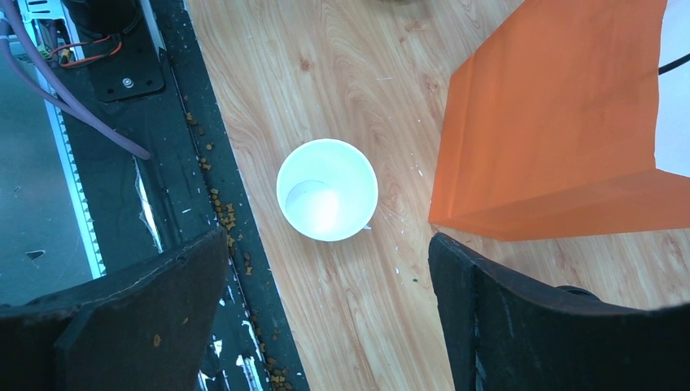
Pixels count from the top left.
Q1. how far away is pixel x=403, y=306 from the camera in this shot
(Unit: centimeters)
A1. roughly 40.7cm

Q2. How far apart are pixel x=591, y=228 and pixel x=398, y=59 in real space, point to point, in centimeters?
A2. roughly 30.3cm

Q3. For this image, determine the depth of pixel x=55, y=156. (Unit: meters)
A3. roughly 0.355m

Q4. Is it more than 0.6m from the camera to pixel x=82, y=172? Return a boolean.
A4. false

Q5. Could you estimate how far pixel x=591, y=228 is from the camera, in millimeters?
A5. roughly 303mm

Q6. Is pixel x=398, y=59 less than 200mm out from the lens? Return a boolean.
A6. false

